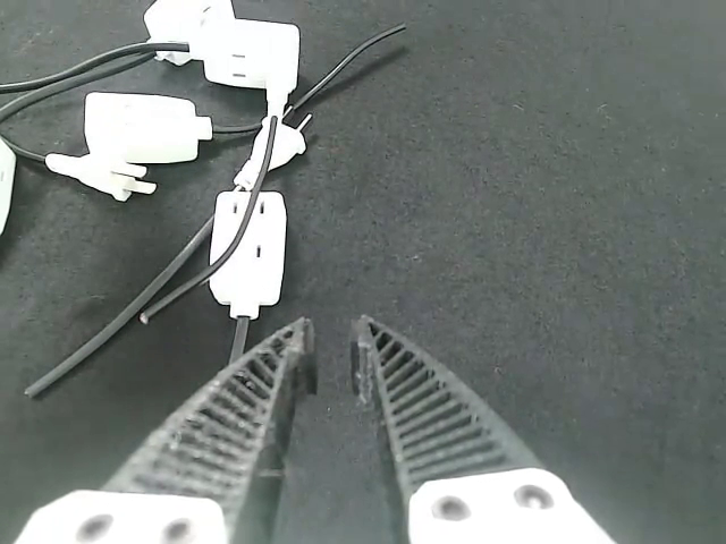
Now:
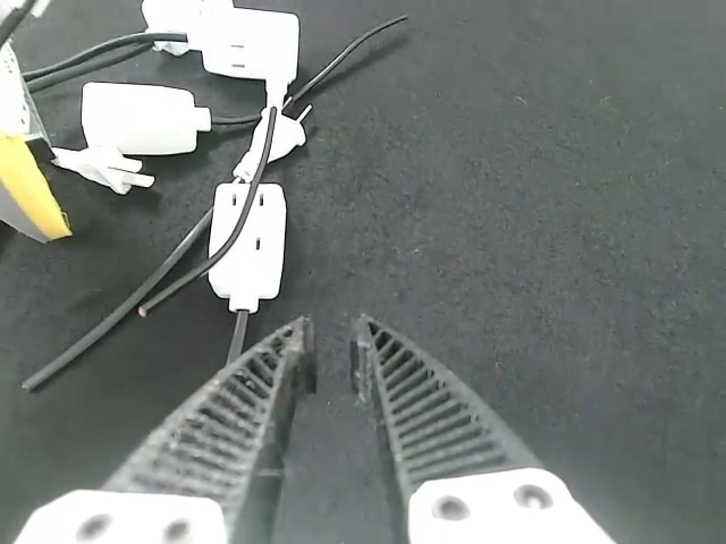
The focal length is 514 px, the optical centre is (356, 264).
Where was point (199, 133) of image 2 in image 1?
[200, 141]
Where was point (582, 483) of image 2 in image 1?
[581, 488]
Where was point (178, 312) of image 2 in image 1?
[180, 318]
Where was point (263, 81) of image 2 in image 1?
[264, 90]
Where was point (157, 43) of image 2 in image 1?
[159, 53]
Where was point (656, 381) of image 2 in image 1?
[653, 386]
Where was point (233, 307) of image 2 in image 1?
[233, 314]
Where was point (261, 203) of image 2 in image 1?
[262, 211]
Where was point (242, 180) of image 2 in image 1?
[242, 188]
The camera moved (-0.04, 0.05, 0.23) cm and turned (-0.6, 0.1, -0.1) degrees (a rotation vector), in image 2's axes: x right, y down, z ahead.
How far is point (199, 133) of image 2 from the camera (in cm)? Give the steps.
Match in image 1: (200, 141)
Lens distortion: small
Without the rotation = (200, 141) rotated by (0.6, -0.1, 0.1) degrees = (199, 135)
Parallax in y = 135 - 133 = 2 px, too small to triangulate
Depth ≈ 26.3 cm
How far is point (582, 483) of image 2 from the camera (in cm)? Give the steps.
Match in image 1: (581, 488)
Lens distortion: small
Without the rotation = (581, 488) rotated by (0.6, -0.1, 0.1) degrees = (579, 482)
Parallax in x = 579 - 582 = -3 px, too small to triangulate
Depth ≈ 19.8 cm
